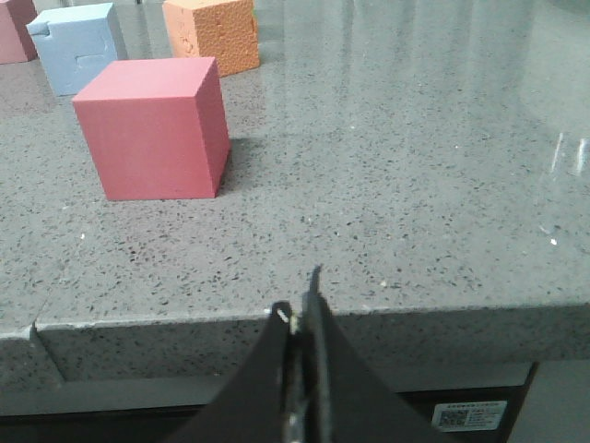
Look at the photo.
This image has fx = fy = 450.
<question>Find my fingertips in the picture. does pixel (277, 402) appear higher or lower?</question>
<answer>Lower</answer>
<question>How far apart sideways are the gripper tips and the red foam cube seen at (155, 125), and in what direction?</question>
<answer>Left: 7.3cm</answer>
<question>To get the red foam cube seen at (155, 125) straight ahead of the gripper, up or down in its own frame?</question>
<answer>Up</answer>
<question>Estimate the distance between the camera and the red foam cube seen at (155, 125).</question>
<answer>Around 23.0cm</answer>
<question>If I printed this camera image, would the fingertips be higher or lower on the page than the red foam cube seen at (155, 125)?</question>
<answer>Lower</answer>
